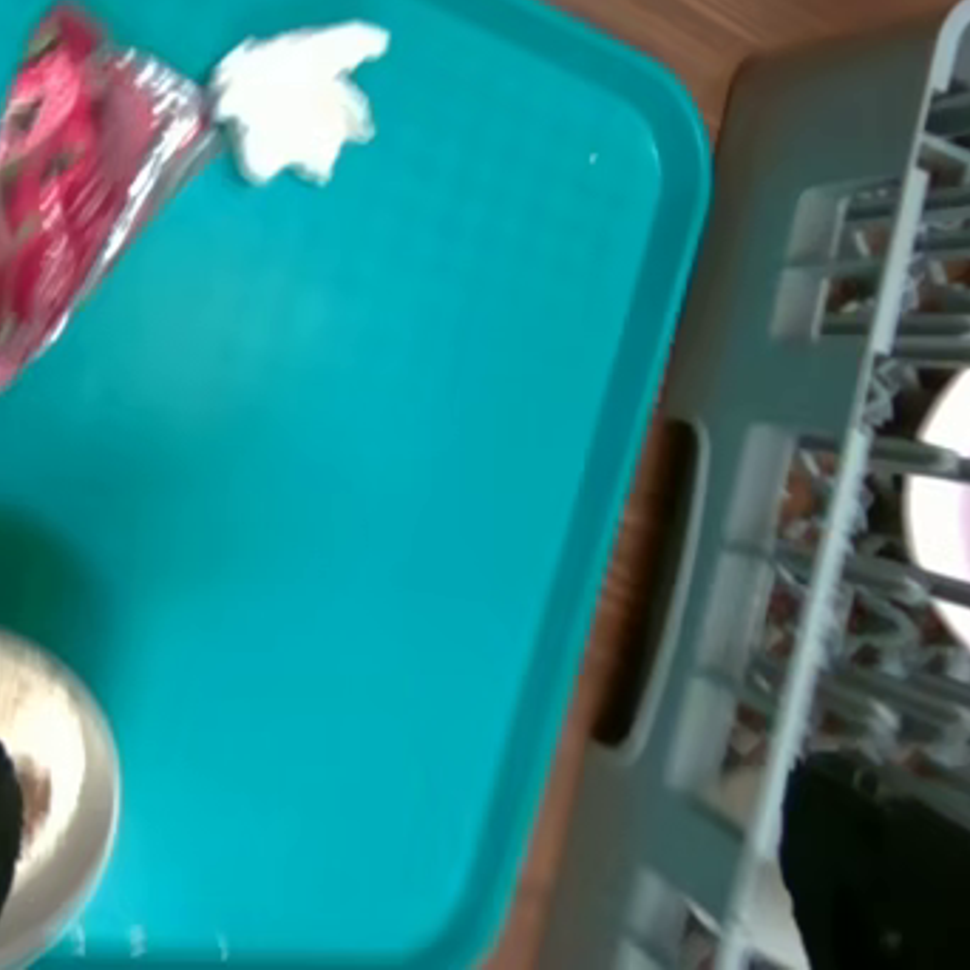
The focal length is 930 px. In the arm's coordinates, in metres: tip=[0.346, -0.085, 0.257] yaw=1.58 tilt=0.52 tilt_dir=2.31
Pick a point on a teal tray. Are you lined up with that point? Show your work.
Teal tray: at (273, 500)
Going straight down, the gripper lands at: (123, 472)
Gap right in the image ≈ 0.056 m
Gap up in the image ≈ -0.014 m
Image right, in the arm's axes = (cos(yaw), sin(yaw)) = (cos(1.58), sin(1.58)) = (-0.009, 1.000)
Image up, in the arm's axes = (-sin(yaw), cos(yaw)) = (-1.000, -0.009)
Move = gap right · image right + gap up · image up = 0.056 · (-0.009, 1.000) + (-0.014) · (-1.000, -0.009) = (0.013, 0.056) m
Goal = tip + move = (0.346, -0.085) + (0.013, 0.056) = (0.359, -0.029) m
Length of the move = √(0.013² + 0.056²) = 0.057 m
Lined up (within 0.02 m)? 0.057 ≥ 0.02, so no
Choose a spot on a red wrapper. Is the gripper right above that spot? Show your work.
Red wrapper: at (103, 120)
Going straight down, the gripper lands at: (123, 472)
Gap right in the image ≈ -0.006 m
Gap up in the image ≈ 0.119 m
Image right, in the arm's axes = (cos(yaw), sin(yaw)) = (cos(1.58), sin(1.58)) = (-0.009, 1.000)
Image up, in the arm's axes = (-sin(yaw), cos(yaw)) = (-1.000, -0.009)
Move = gap right · image right + gap up · image up = -0.006 · (-0.009, 1.000) + 0.119 · (-1.000, -0.009) = (-0.119, -0.007) m
Goal = tip + move = (0.346, -0.085) + (-0.119, -0.007) = (0.227, -0.092) m
Length of the move = √((-0.119)² + (-0.007)²) = 0.119 m
Lined up (within 0.02 m)? 0.119 ≥ 0.02, so no
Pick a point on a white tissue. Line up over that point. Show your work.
White tissue: at (293, 109)
Going straight down, the gripper lands at: (123, 472)
Gap right in the image ≈ 0.056 m
Gap up in the image ≈ 0.126 m
Image right, in the arm's axes = (cos(yaw), sin(yaw)) = (cos(1.58), sin(1.58)) = (-0.009, 1.000)
Image up, in the arm's axes = (-sin(yaw), cos(yaw)) = (-1.000, -0.009)
Move = gap right · image right + gap up · image up = 0.056 · (-0.009, 1.000) + 0.126 · (-1.000, -0.009) = (-0.127, 0.055) m
Goal = tip + move = (0.346, -0.085) + (-0.127, 0.055) = (0.219, -0.030) m
Length of the move = √((-0.127)² + 0.055²) = 0.138 m
Lined up before moving (within 0.02 m)? 0.138 ≥ 0.02, so no
